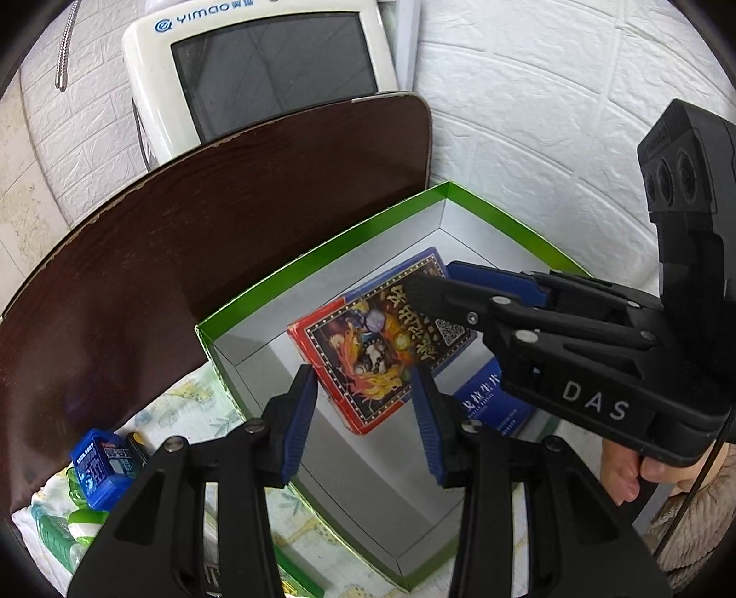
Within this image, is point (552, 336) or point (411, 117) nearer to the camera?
point (552, 336)

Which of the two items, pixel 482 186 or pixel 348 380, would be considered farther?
pixel 482 186

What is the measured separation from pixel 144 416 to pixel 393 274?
23.8 centimetres

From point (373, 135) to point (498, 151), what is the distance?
0.12 metres

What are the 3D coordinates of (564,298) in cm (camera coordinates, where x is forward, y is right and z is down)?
(12.0, 10.1, -0.2)

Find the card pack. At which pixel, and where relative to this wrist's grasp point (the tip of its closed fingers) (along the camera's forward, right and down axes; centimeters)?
(372, 350), offset (-0.7, 0.2, -1.3)

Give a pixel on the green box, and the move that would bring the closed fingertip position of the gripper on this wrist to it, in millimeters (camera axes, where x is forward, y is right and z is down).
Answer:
(321, 258), offset (87, -37, -69)

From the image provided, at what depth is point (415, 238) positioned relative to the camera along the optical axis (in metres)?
0.30

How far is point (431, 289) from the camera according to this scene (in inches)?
4.81

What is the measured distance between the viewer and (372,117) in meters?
0.17

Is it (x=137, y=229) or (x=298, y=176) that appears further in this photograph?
(x=298, y=176)

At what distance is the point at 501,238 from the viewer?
0.27 m

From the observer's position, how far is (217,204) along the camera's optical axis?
14.1 cm

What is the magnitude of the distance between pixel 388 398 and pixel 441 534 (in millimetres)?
131

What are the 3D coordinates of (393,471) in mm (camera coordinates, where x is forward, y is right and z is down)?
(176, 18, 123)

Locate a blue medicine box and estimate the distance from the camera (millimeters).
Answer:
[487, 396], 189 millimeters

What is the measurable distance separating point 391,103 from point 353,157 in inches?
2.14

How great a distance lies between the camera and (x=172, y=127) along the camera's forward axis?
120 mm

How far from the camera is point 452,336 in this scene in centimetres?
14.3

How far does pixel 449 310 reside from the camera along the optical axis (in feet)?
0.37
